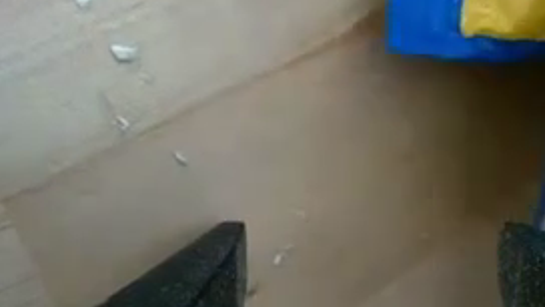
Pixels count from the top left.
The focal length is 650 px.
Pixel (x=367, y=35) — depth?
136 millimetres
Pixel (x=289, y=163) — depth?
126 millimetres
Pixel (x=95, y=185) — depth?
109 millimetres
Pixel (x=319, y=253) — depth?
128 millimetres
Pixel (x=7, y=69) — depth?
104 millimetres
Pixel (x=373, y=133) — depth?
136 millimetres
